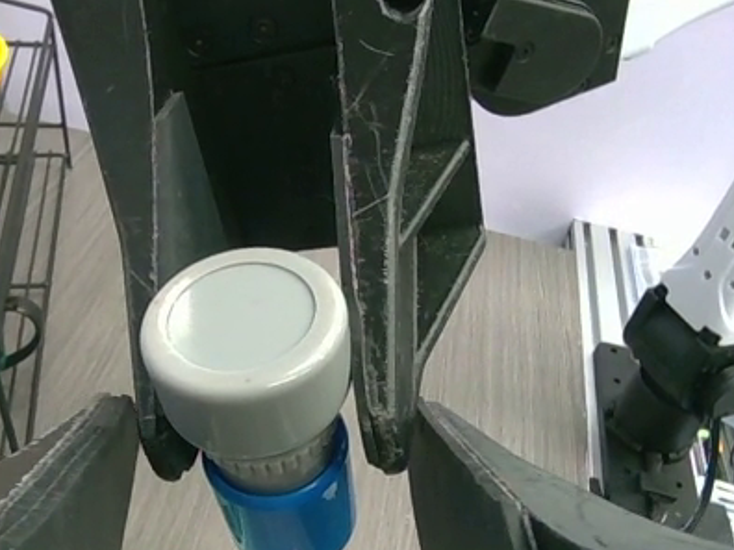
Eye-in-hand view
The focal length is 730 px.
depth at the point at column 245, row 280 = 0.117 metres
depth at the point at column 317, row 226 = 0.187 metres
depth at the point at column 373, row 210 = 0.121 metres
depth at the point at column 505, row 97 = 0.254 metres
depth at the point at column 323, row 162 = 0.178 metres
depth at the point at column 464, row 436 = 0.118 metres
